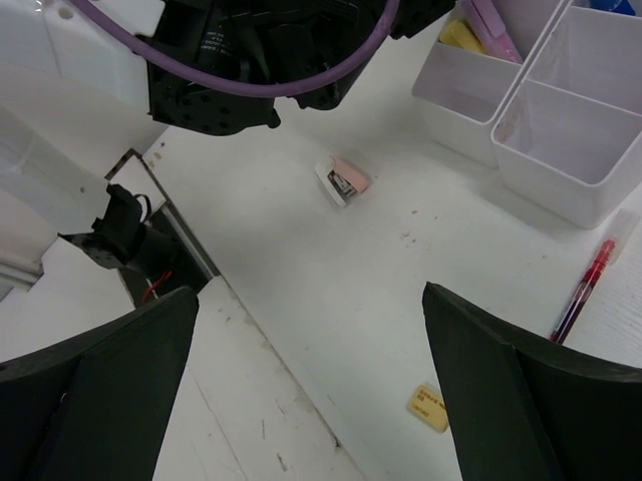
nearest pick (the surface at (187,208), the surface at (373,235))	The surface at (373,235).
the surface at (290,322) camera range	42.6 cm.
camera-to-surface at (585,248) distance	31.8 cm.
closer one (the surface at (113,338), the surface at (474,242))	The surface at (113,338).
